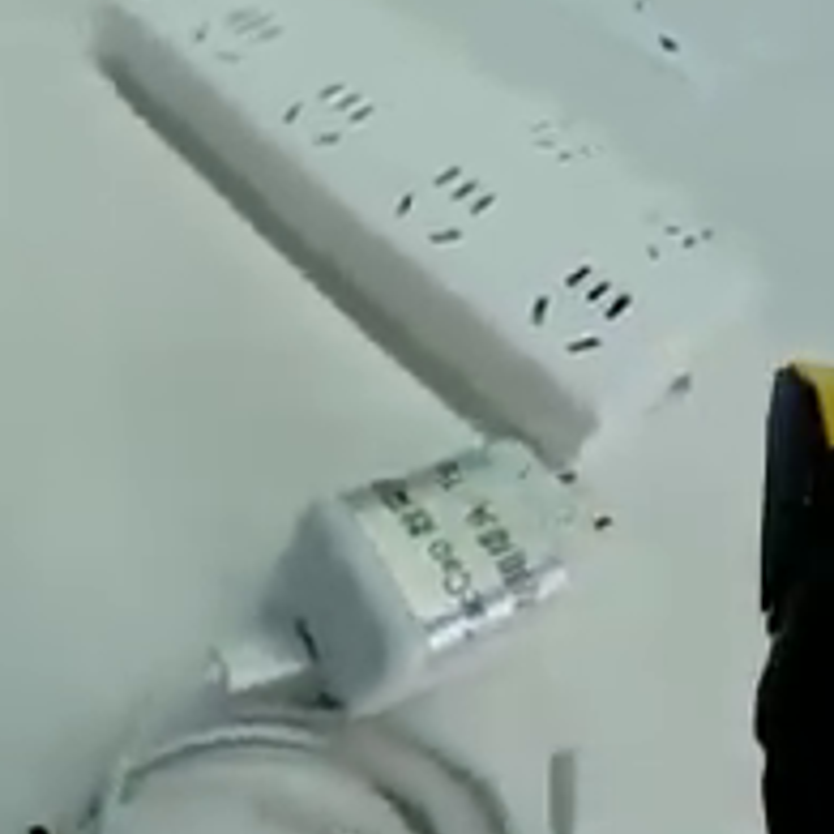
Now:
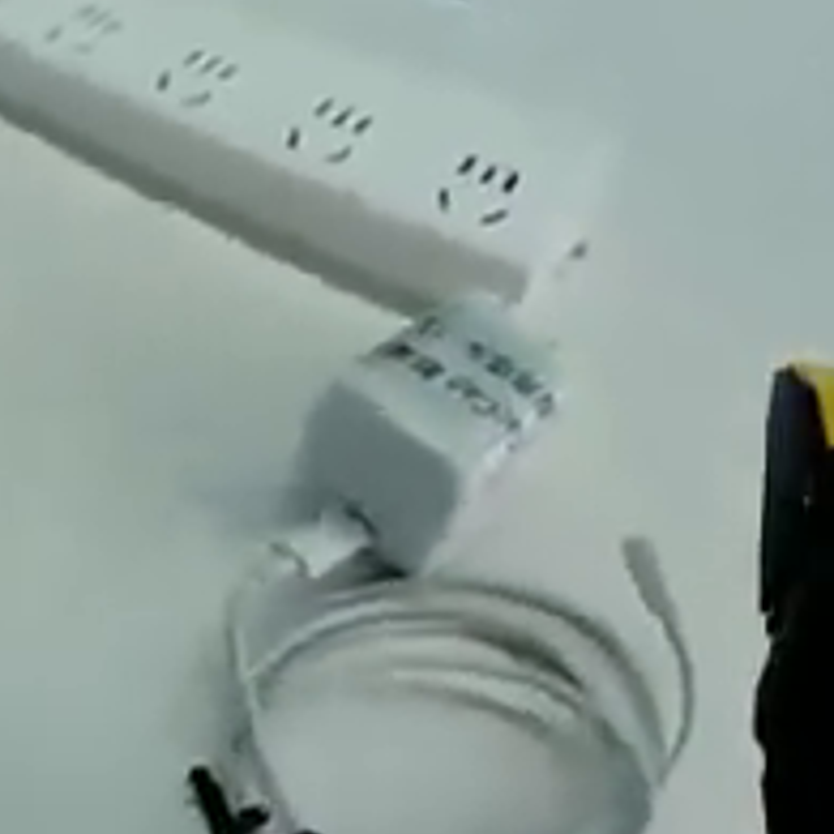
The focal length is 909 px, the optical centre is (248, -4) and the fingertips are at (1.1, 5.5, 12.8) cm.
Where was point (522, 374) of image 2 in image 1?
[515, 555]
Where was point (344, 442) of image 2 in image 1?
[309, 572]
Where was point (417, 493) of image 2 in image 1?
[356, 647]
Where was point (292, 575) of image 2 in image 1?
[215, 682]
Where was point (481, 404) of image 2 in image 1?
[455, 579]
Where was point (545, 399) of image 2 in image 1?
[529, 589]
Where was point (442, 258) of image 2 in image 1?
[519, 378]
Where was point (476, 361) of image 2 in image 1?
[473, 527]
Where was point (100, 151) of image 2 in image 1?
[222, 170]
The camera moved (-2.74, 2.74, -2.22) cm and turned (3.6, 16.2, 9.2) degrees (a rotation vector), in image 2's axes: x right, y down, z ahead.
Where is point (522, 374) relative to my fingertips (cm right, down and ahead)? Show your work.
In image 1: (515, 555)
Lens distortion: too large to triangulate
Depth ≈ 15.4 cm
Right of the camera ≈ 5.1 cm
Down from the camera ≈ 7.1 cm
From the fingertips = (right, down, depth) − fingertips = (5.1, 7.1, 15.4) − (1.1, 5.5, 12.8) = (4.0, 1.6, 2.6) cm
Between the fingers? no
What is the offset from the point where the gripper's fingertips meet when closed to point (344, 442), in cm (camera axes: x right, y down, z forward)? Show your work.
In image 1: (309, 572)
Lens distortion: too large to triangulate
Depth ≈ 15.3 cm
Right of the camera ≈ 1.8 cm
Down from the camera ≈ 8.3 cm
From the fingertips = (right, down, depth) − fingertips = (1.8, 8.3, 15.3) − (1.1, 5.5, 12.8) = (0.7, 2.8, 2.5) cm
Between the fingers? no
